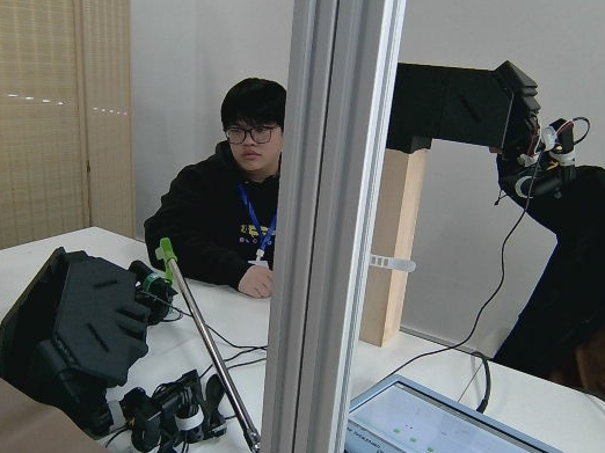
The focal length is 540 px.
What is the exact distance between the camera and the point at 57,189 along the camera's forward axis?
2.143m

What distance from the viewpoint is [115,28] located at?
2.269m

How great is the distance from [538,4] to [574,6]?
121mm

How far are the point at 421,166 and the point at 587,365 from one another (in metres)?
0.672

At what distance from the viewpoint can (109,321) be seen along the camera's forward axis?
2.733 ft

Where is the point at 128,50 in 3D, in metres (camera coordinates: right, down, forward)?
(-0.771, -0.779, 2.372)

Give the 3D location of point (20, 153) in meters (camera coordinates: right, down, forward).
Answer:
(-1.054, -0.273, 1.977)

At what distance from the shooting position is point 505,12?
207.6cm

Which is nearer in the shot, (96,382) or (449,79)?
(96,382)

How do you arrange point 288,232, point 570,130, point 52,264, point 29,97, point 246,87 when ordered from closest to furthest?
point 288,232 → point 52,264 → point 570,130 → point 246,87 → point 29,97

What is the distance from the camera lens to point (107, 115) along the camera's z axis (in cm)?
231.3

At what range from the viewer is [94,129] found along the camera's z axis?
2.243 m

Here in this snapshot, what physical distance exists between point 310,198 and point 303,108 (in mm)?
58

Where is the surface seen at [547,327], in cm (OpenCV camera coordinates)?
(60.8, 25.1, 134.2)

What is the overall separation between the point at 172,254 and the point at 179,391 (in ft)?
1.843

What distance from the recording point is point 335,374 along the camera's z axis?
372mm

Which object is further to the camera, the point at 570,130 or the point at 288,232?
the point at 570,130

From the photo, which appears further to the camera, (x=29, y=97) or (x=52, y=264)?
(x=29, y=97)

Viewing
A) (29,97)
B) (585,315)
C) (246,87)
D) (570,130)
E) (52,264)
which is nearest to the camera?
(52,264)

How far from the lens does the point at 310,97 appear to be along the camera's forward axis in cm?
33.9

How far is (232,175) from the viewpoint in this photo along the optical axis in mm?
1528

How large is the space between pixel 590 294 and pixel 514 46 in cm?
117.9

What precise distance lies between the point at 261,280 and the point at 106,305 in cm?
46.6
